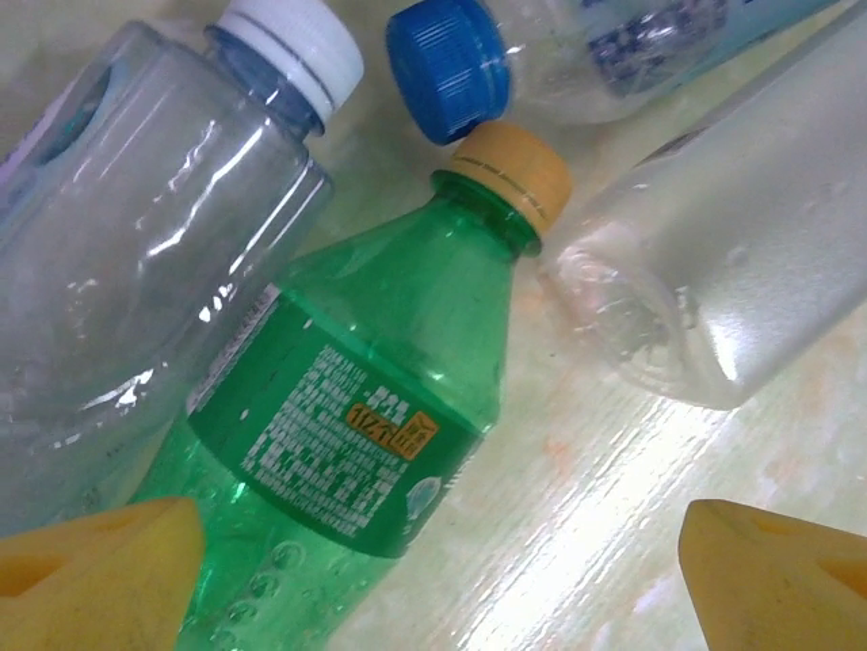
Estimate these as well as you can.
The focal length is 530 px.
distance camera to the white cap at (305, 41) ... 4.3 inches
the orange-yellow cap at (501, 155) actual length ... 1.1 inches
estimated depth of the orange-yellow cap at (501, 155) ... 4.7 inches
